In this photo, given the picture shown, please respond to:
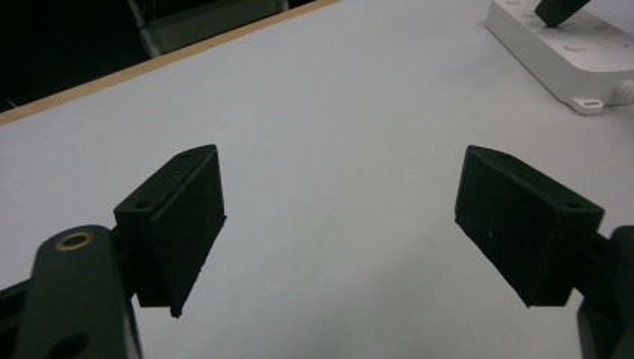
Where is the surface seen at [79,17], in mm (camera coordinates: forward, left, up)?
(1207, 886, 608)

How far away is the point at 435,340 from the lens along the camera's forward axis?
0.149 m

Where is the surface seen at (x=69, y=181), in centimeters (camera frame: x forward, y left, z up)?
(27.7, 21.2, -0.2)

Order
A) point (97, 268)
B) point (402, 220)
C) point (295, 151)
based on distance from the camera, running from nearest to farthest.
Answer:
point (97, 268), point (402, 220), point (295, 151)

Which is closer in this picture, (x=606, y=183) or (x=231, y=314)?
(x=231, y=314)

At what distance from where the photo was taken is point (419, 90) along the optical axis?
31.6 cm

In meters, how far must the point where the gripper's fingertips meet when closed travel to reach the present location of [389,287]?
0.083

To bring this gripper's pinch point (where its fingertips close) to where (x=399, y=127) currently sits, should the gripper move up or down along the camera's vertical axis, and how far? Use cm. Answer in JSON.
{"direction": "up", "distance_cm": 5.0}

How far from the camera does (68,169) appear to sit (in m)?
0.290

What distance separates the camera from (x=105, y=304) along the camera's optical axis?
5.4cm

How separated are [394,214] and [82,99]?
39.3 cm

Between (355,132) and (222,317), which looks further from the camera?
(355,132)

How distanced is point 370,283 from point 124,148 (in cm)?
26.0

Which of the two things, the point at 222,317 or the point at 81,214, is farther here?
the point at 81,214

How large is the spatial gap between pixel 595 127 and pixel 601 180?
0.062 meters

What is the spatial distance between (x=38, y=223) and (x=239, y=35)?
1.165 ft

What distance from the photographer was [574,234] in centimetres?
7.2

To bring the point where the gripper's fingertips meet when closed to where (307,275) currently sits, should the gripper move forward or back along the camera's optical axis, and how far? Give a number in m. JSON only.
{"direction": "forward", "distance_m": 0.070}

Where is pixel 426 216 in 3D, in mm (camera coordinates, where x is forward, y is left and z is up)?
(203, -70, -23)

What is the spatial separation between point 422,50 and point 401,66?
0.051 metres

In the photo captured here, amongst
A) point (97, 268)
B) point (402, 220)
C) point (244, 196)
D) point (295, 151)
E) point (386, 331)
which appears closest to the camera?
point (97, 268)

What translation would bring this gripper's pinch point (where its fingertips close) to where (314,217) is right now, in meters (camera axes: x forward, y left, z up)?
(0.102, 0.011, -0.019)

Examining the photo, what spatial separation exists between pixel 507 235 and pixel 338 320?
102 mm

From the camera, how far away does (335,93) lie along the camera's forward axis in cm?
33.3

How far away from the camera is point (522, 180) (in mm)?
83

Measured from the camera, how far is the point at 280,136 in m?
0.288

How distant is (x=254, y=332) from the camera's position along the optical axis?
0.162m
